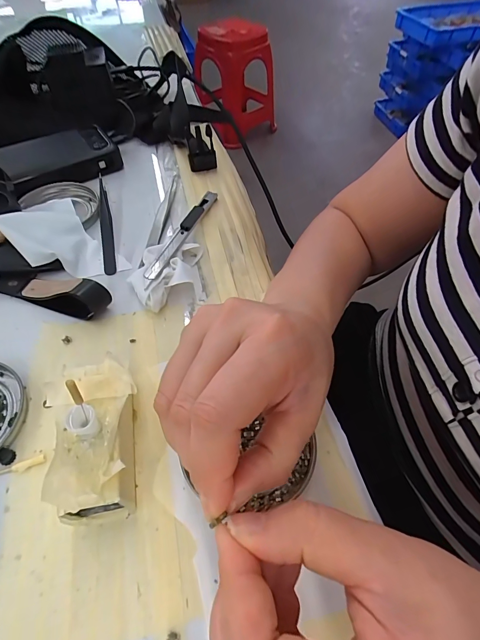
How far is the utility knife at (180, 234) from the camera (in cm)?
30.4
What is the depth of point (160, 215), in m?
0.334
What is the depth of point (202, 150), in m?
0.351
